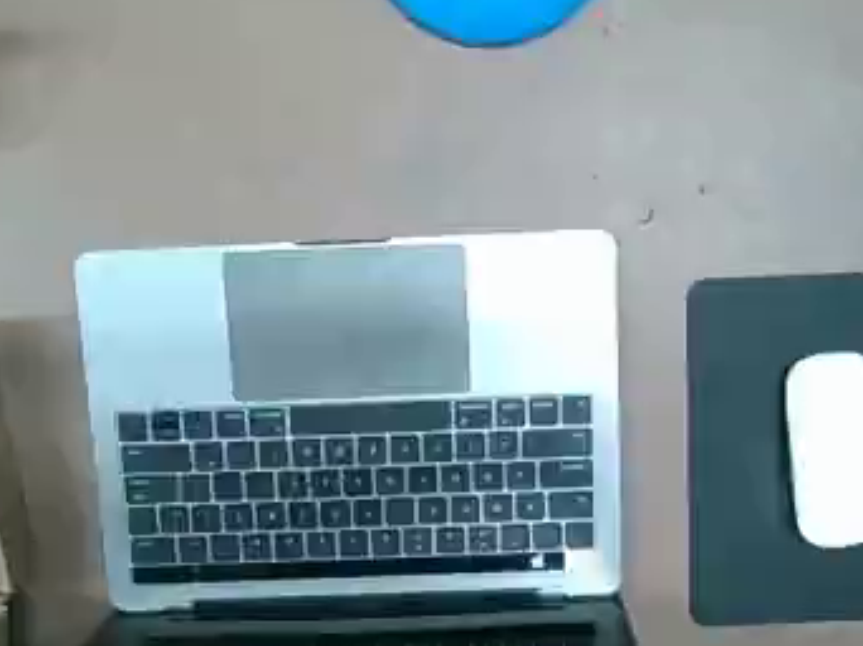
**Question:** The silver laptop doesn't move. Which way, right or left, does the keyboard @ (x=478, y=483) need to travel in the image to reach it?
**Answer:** left

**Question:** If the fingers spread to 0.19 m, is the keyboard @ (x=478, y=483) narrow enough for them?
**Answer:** Yes

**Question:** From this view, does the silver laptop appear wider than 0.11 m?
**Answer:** Yes

